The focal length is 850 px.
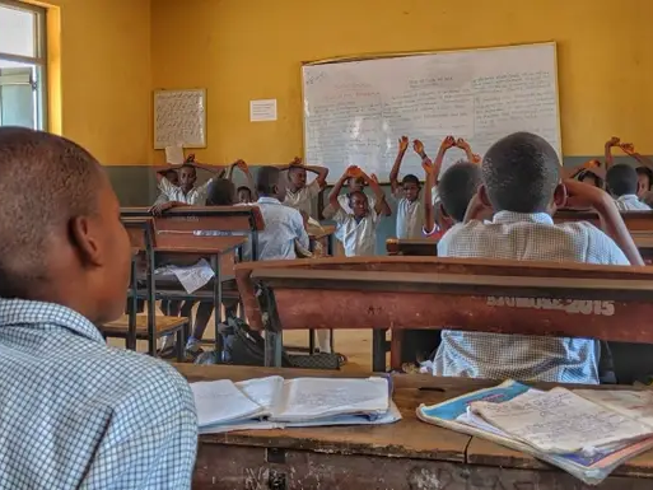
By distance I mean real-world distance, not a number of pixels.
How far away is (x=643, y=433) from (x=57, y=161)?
0.84 meters

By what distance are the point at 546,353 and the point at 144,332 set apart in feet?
7.33

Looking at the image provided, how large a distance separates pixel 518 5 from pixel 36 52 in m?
4.74

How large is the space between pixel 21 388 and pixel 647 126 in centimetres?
771

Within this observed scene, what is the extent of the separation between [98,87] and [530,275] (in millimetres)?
7963

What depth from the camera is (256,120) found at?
922cm

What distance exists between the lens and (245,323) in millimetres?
3792

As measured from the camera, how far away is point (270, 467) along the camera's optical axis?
48.9 inches

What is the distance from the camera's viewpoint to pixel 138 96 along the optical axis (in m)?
9.56

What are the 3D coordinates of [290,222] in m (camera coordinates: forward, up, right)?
(5.15, 0.14, -0.22)

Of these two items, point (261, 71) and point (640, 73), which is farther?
point (261, 71)

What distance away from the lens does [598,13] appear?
7.83 meters

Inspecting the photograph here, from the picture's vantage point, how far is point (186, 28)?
958 cm

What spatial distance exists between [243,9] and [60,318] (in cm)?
883

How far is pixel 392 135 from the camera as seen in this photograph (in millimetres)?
8573

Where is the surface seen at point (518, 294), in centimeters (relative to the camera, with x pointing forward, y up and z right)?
(171, -10, 38)

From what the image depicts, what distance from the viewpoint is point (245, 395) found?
1.43m

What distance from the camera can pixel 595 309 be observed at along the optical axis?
65.5 inches

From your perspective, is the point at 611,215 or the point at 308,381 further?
the point at 611,215

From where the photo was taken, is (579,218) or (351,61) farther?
(351,61)

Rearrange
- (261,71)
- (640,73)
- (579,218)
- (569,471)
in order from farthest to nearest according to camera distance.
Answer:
(261,71), (640,73), (579,218), (569,471)

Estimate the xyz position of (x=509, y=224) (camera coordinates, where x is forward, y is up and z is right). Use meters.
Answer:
(2.16, 0.05, 0.46)

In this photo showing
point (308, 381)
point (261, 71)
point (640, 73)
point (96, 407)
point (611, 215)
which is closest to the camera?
point (96, 407)
